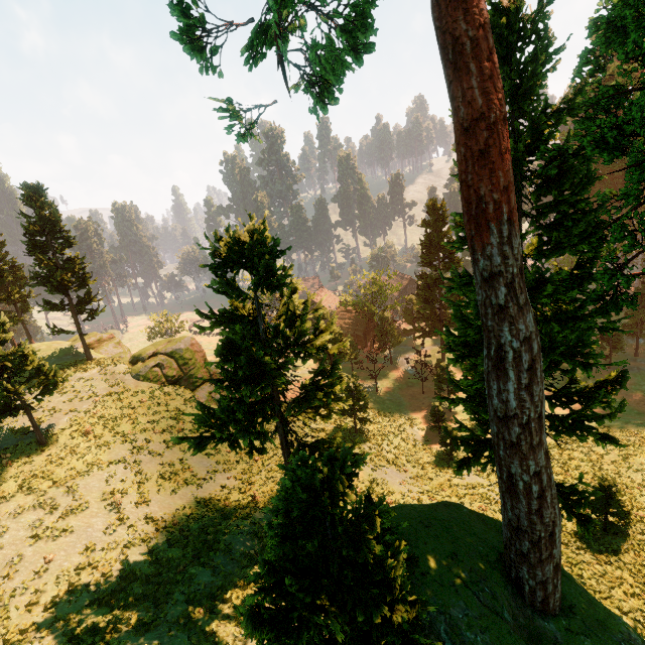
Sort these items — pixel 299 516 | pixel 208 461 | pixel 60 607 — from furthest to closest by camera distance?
1. pixel 208 461
2. pixel 60 607
3. pixel 299 516

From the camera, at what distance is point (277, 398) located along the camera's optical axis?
1722cm

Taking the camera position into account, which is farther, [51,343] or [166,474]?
[51,343]

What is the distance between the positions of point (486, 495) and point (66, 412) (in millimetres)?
30182

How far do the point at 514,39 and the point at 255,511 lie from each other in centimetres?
2490

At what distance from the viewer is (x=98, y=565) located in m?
15.0

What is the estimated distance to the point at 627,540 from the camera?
677 inches

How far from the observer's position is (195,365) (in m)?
31.5

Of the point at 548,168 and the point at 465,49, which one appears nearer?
the point at 465,49

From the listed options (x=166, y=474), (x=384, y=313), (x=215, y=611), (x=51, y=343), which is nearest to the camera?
(x=215, y=611)

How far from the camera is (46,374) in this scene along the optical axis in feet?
68.5

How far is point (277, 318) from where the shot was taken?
16891mm

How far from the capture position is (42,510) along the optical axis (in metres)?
16.7

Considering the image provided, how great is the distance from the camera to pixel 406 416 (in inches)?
1464

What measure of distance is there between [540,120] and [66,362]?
39.3 m

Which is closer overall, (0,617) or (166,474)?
(0,617)

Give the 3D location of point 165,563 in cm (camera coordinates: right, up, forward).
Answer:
(-751, -1156, 1545)

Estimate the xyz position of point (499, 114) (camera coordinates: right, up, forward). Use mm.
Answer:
(4019, 4729, 7328)

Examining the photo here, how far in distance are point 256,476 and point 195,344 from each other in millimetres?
14881

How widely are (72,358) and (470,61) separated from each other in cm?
3889

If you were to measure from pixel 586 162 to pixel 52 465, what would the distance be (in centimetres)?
3058

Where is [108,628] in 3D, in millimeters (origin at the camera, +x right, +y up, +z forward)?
(-7647, -10922, 11516)

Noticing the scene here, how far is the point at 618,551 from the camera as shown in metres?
16.6
